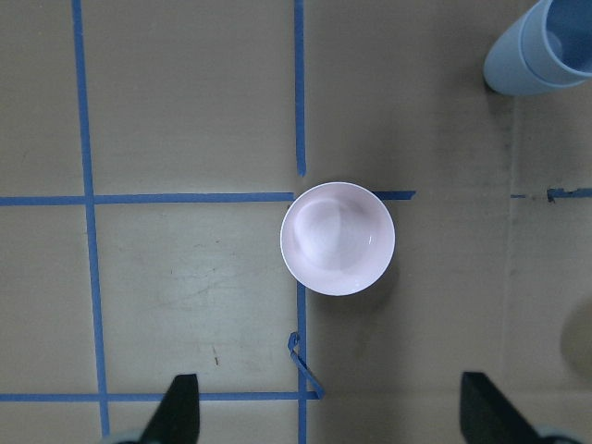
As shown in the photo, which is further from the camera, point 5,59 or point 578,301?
point 578,301

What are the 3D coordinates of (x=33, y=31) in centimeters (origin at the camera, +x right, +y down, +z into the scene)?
(-28.7, -20.4, 45.9)

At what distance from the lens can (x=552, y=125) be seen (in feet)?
1.549

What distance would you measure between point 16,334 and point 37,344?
0.089ft

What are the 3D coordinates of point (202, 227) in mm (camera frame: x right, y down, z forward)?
(-111, 7, 486)

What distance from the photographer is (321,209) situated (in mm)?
479

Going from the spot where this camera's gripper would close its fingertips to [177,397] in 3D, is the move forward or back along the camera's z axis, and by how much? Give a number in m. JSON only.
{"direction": "back", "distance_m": 0.034}

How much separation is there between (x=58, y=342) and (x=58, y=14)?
369 mm

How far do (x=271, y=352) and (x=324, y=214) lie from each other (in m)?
0.176

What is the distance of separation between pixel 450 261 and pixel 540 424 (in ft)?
0.771

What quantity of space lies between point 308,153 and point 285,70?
0.092 meters

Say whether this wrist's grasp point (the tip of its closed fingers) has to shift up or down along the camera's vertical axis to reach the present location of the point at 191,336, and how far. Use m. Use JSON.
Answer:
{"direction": "down", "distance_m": 0.076}

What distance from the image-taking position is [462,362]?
506mm

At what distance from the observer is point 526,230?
0.487m

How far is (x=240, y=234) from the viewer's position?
48.7 centimetres

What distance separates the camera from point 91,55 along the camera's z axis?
0.462 metres

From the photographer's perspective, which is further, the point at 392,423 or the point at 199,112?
the point at 392,423

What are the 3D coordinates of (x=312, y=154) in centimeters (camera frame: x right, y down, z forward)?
(1.3, -7.4, 47.6)

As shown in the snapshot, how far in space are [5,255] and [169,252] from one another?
0.623ft

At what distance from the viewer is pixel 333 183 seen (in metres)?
0.439

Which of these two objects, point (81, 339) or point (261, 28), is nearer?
point (261, 28)

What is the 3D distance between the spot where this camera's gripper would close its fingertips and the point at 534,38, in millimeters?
328

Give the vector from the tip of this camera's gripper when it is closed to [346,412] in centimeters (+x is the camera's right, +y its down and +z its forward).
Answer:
(4.4, 17.1, 35.3)

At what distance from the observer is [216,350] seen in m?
0.504

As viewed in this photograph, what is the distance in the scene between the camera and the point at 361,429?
1.695 feet
